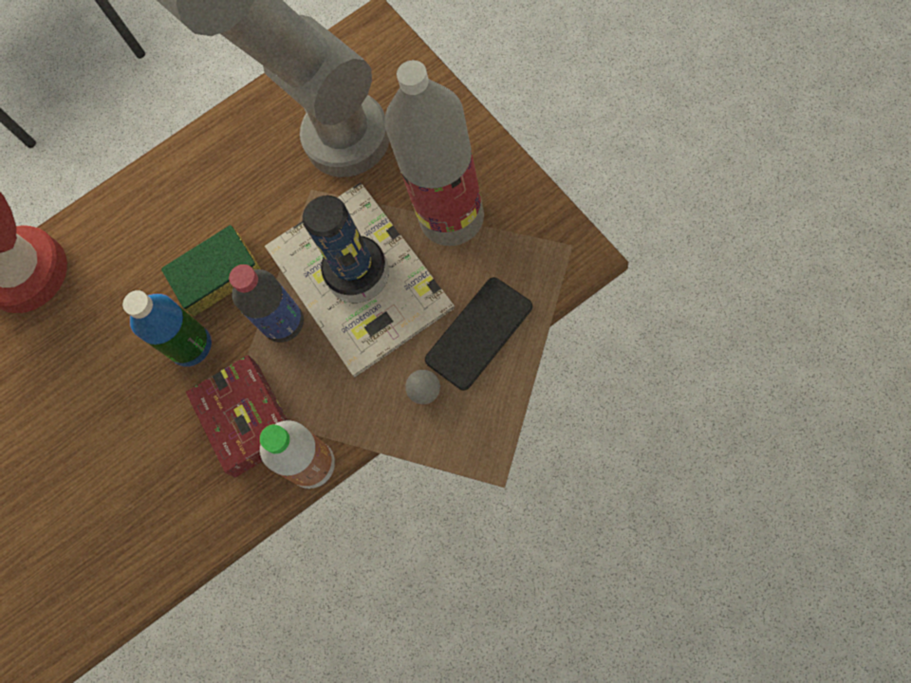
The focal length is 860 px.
Q: Work out how far the book at (375,316) is from the camera's viewpoint. Use inches.
A: 43.7 inches or so.
Q: Let me know the depth of the phone at (478,333). Use inches.
A: 42.8 inches, roughly.
Q: What distance separates the ball at (422,387) from the camera in inches?
A: 40.8 inches.
Q: How far away from the viewer does the surface at (604,83) sit in inches?
A: 84.1 inches.
Q: For this image, is the camera closer to the bottle at (296,454) or not, when compared with the surface at (371,119)?
A: Yep
Q: For this image, determine the depth of the surface at (158,322). Use inches.
A: About 40.2 inches from the camera.
Q: What depth would a depth sensor at the camera report for the surface at (340,158) in inches?
A: Roughly 46.0 inches.
